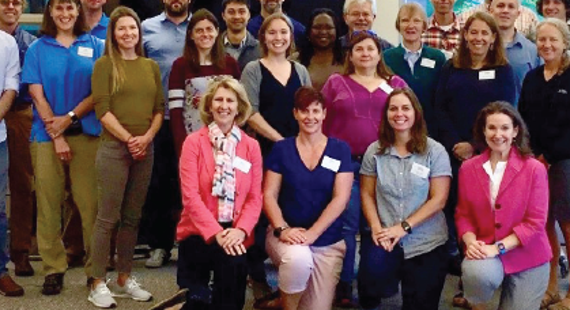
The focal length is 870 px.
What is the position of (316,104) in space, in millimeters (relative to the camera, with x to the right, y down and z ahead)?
(126, -206, 3501)

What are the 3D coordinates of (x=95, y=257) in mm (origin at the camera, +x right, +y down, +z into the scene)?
(-837, 455, 3810)

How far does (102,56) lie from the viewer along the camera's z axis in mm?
3828

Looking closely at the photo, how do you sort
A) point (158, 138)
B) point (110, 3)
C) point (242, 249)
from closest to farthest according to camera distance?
point (242, 249) → point (158, 138) → point (110, 3)

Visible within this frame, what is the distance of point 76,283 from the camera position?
13.9 feet

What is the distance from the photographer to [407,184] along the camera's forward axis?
11.7 feet

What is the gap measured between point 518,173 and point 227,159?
3.81 feet

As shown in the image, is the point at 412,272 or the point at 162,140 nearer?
the point at 412,272

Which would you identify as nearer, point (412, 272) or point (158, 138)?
point (412, 272)

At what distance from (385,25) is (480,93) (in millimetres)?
2229

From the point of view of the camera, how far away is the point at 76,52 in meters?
3.99

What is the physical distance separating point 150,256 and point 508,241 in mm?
2109

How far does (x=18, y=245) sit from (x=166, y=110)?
3.41 feet

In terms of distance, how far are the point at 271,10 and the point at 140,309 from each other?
69.0 inches

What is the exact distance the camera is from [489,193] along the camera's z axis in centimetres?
350

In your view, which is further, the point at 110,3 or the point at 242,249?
the point at 110,3

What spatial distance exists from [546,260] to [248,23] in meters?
2.04

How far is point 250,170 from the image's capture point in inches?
138

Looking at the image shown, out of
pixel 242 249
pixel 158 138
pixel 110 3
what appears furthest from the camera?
pixel 110 3

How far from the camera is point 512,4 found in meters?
4.19

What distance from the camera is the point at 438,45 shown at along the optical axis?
4707 millimetres

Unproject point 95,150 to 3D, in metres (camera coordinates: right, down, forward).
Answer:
(-0.87, -0.02, 3.95)

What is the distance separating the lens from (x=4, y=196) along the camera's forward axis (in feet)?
13.1
